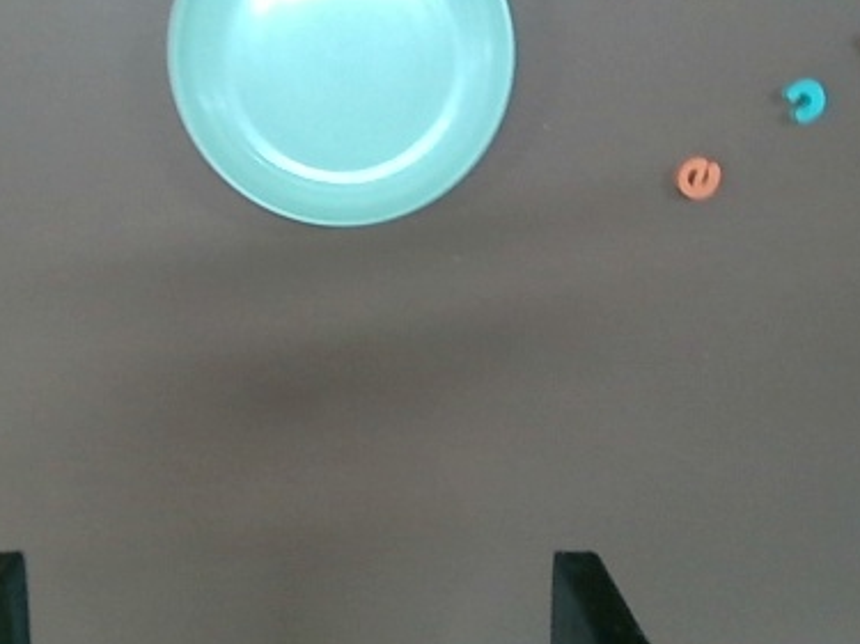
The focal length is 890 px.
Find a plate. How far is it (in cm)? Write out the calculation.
Pixel: (338, 24)
Opposite edges: (168, 51), (512, 51)
Size in the image = 512 − 168 = 344 px
Real size ≈ 19.7 cm
Distance from the camera = focal length × real size ÷ size in the image = 890 × 19.7 ÷ 344 = 51.0 cm
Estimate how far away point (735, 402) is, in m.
0.583
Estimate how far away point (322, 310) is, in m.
0.565
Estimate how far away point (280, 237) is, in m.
0.555
